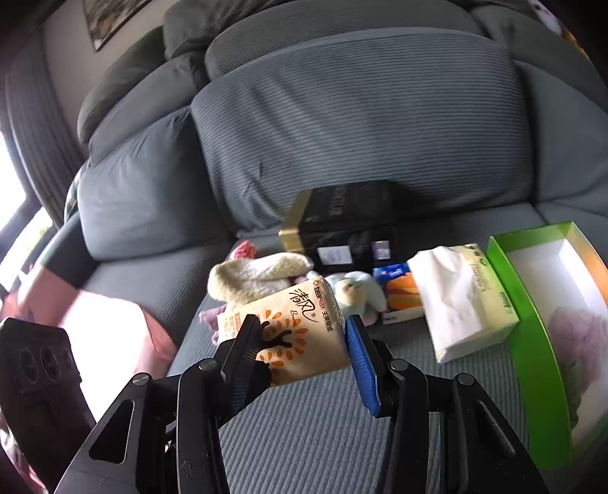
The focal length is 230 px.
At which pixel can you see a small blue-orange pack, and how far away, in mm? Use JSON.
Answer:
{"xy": [399, 293], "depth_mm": 257}

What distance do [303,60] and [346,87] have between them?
0.094 m

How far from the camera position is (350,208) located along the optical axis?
29.7 cm

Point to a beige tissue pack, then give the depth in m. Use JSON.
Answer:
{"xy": [300, 334], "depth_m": 0.108}

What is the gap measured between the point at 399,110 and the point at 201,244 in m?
0.488

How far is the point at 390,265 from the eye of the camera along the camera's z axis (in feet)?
0.956

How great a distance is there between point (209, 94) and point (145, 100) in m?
0.344

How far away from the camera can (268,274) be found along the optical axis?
1.032ft

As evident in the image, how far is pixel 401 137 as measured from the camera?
0.989 feet

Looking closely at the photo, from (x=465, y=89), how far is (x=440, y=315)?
352 millimetres

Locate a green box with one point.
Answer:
[551,327]

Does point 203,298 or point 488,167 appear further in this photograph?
point 203,298

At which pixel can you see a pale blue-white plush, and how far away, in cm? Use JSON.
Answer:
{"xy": [358, 291], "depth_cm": 20.4}

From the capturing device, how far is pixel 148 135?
436 mm

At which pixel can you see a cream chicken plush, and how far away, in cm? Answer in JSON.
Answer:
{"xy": [258, 279], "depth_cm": 31.4}

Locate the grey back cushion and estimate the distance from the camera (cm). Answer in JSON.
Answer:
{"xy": [361, 125], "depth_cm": 31.1}

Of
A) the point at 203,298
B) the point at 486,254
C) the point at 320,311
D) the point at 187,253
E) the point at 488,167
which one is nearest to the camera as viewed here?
the point at 320,311

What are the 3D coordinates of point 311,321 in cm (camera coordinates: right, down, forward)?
(0.5, 2.9, 10.9)

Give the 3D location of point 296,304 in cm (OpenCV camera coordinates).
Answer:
(-0.2, 2.2, 11.6)

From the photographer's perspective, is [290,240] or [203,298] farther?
[203,298]

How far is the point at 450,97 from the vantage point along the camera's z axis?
24.6 cm

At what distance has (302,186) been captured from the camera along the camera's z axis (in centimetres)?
39.6

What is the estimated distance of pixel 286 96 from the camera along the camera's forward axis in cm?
32.3
